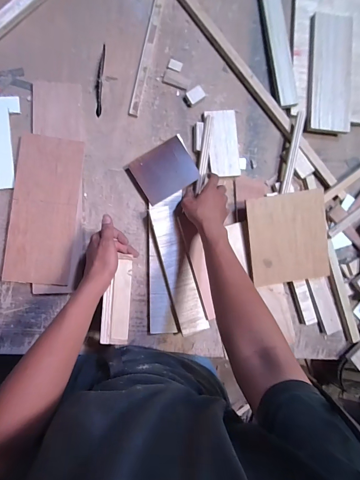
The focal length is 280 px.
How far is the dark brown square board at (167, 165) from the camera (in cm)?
62.2
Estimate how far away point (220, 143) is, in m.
0.638
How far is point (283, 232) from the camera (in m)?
0.620
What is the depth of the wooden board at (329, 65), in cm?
67.3
